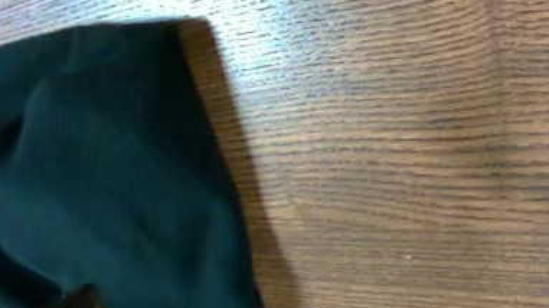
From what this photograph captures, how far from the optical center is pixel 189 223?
0.176 meters

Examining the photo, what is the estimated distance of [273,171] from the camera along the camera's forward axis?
17.1 cm

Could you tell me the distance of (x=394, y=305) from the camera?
169 millimetres

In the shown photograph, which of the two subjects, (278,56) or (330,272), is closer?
(278,56)

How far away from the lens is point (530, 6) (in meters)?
0.108

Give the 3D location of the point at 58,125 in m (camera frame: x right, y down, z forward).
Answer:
(-0.070, -0.009, 0.165)

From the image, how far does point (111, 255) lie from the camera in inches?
7.01

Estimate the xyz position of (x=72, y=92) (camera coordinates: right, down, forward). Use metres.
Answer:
(-0.065, -0.020, 0.163)

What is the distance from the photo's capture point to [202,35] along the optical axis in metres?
0.162

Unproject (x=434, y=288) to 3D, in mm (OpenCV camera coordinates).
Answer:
(56, 47, 158)

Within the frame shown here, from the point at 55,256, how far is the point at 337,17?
141 millimetres

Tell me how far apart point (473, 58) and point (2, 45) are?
0.641 ft

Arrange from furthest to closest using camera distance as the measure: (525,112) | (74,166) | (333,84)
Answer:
(74,166) → (333,84) → (525,112)

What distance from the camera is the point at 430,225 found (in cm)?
14.8

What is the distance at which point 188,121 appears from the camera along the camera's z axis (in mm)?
169

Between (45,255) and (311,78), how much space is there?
5.00 inches

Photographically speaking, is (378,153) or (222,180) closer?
(378,153)

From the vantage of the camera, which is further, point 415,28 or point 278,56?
point 278,56

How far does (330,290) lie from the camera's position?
18.1cm

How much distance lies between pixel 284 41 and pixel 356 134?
0.037 meters

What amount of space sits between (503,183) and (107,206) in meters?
0.130

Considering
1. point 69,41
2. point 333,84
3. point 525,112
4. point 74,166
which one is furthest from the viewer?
point 69,41

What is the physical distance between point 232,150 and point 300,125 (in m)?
0.032
